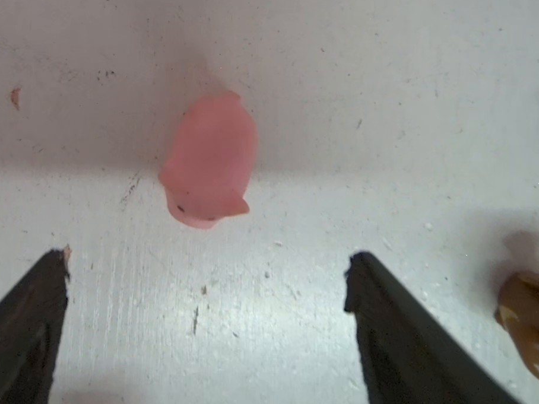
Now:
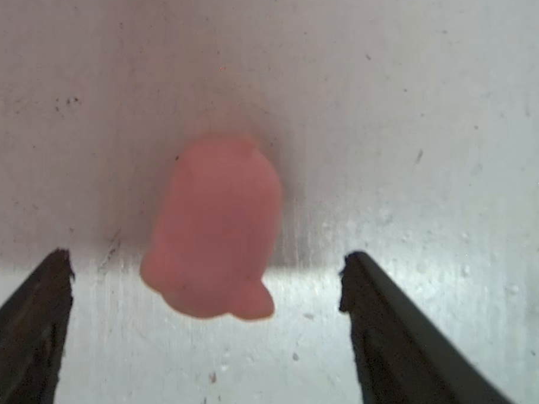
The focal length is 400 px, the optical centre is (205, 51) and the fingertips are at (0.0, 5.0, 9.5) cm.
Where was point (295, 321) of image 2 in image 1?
[267, 244]
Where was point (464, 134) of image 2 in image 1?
[391, 108]
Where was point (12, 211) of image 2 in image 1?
[60, 153]
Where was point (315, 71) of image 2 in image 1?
[284, 58]
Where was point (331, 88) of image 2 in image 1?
[296, 71]
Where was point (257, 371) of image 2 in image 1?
[237, 284]
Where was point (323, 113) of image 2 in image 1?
[290, 88]
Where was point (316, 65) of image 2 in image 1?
[285, 54]
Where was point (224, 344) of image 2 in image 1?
[213, 260]
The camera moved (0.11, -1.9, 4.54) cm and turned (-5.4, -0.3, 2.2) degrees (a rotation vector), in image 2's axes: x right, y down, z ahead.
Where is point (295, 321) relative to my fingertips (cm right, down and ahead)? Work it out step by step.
Same point in image 1: (267, 244)
Lens distortion: small
Without the rotation = (267, 244) rotated by (5.4, 0.3, -2.2) degrees = (273, 197)
Disparity in y = 197 - 321 = -124 px
Pixels from centre = 197 - 51 = 146 px
Depth = (focal length × move down - pixels from centre × move ahead) / disparity = (400 × (-1.9) - 146 × 4.54) / (-124) = (-760 - 662.84) / (-124) = -1422.84 / (-124) = 11.5 cm
Right of the camera ≈ 2.6 cm
Down from the camera ≈ 7.3 cm
Offset = (right, down, depth) - fingertips = (2.6, 7.3, 11.5) - (0.0, 5.0, 9.5) = (2.6, 2.3, 2.0) cm
Would closing now pinch that exact spot? no
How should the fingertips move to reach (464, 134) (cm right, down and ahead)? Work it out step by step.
Same point in image 1: (391, 108)
Lens distortion: small
Without the rotation = (391, 108) rotated by (5.4, 0.3, -2.2) degrees = (393, 63)
Disparity in x = 393 - 464 = -71 px
Pixels from centre = 393 - 205 = 188 px
Depth = (focal length × move right - pixels from centre × move ahead) / disparity = (400 × 0.11 - 188 × 4.54) / (-71) = (44 - 853.52) / (-71) = -809.52 / (-71) = 11.4 cm
Right of the camera ≈ 7.4 cm
Down from the camera ≈ 2.2 cm
Offset = (right, down, depth) - fingertips = (7.4, 2.2, 11.4) - (0.0, 5.0, 9.5) = (7.4, -2.8, 1.9) cm
Would closing now pinch that exact spot? no
